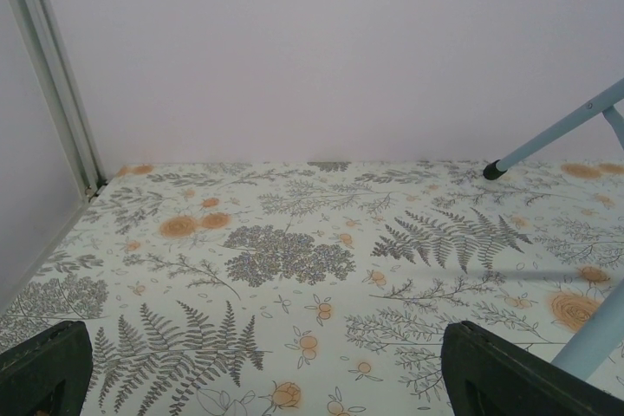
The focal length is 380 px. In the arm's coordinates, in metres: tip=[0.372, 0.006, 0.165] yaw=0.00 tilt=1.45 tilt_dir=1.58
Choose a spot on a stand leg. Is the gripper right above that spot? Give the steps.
Stand leg: at (591, 346)
Going straight down, the gripper lands: below the image
Error right in the image ≈ 0.141 m
Error up in the image ≈ 0.046 m
Image right, in the arm's axes = (cos(yaw), sin(yaw)) = (cos(0.00), sin(0.00)) = (1.000, 0.000)
Image up, in the arm's axes = (-sin(yaw), cos(yaw)) = (0.000, 1.000)
Move = error right × image right + error up × image up = 0.141 × (1.000, 0.000) + 0.046 × (0.000, 1.000) = (0.141, 0.046) m
Goal = tip + move = (0.372, 0.006) + (0.141, 0.046) = (0.513, 0.052) m
Distance to move = √(0.141² + 0.046²) = 0.148 m
Lined up (within 0.02 m)? 0.148 ≥ 0.02, so no
